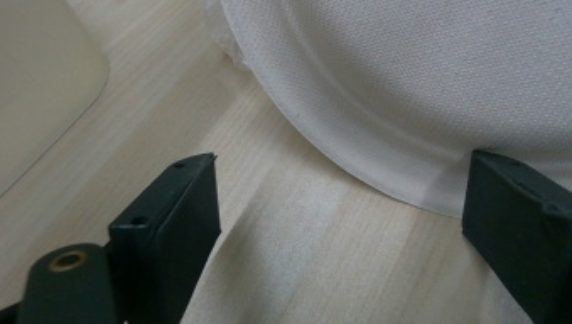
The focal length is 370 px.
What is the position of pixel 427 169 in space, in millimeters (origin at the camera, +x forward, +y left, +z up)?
(112, -45, -2)

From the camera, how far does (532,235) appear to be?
0.067 metres

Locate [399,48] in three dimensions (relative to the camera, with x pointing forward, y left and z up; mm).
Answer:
(100, -32, 32)

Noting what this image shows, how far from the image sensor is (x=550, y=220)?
6.2 cm

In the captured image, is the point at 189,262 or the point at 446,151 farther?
the point at 446,151

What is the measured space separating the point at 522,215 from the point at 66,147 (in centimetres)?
15.0

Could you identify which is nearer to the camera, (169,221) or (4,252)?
(169,221)

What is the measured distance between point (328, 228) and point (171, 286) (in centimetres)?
5.4

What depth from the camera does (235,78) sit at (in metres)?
0.149

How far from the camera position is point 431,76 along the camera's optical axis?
0.099 m

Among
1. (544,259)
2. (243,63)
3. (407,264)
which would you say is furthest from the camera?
(243,63)

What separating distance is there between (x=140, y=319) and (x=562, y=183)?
0.102 m

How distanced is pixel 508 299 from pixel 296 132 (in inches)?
3.28

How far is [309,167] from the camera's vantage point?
4.91 inches

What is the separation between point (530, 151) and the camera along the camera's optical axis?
0.089 m

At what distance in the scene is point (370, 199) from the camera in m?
0.116

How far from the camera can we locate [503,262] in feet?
0.249

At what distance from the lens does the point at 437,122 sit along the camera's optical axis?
0.102m

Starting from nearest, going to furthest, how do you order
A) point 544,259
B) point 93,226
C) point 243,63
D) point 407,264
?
point 544,259
point 407,264
point 93,226
point 243,63

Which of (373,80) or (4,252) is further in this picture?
(4,252)

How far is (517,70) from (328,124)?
0.056m

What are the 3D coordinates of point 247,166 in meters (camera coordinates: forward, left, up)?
(0.129, 0.013, -0.001)
